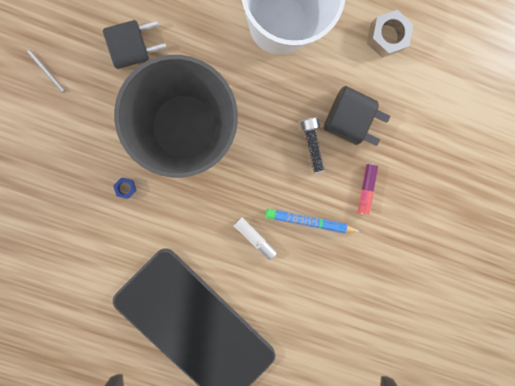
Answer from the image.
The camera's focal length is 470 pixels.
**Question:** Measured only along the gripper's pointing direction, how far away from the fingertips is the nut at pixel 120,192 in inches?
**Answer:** 10.9 inches

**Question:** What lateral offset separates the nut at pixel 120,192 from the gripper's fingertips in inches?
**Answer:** 4.5 inches left

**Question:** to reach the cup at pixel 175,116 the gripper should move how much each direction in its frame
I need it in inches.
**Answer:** 2.6 inches left, 1.1 inches up, 11.7 inches forward

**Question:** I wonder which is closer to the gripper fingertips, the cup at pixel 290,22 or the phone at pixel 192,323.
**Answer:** the phone

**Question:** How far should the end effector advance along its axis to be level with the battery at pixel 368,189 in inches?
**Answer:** 11.4 inches

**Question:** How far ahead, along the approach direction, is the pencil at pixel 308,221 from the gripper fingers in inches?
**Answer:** 11.1 inches

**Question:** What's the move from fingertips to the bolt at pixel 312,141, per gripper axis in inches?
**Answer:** 1.9 inches right, 0.2 inches up, 11.5 inches forward

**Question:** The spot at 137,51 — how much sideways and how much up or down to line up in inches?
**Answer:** 3.8 inches left, 3.1 inches up

